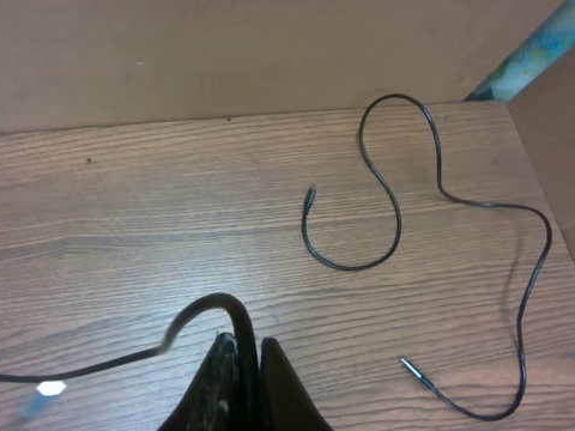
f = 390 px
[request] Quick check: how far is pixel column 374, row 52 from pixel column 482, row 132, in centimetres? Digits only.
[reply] 24.3
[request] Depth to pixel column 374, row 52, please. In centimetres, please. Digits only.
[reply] 48.0
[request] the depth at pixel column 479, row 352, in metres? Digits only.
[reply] 0.491
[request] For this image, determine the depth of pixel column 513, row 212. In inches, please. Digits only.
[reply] 22.5
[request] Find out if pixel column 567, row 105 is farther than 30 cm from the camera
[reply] Yes
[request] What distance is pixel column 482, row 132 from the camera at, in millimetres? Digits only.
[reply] 614
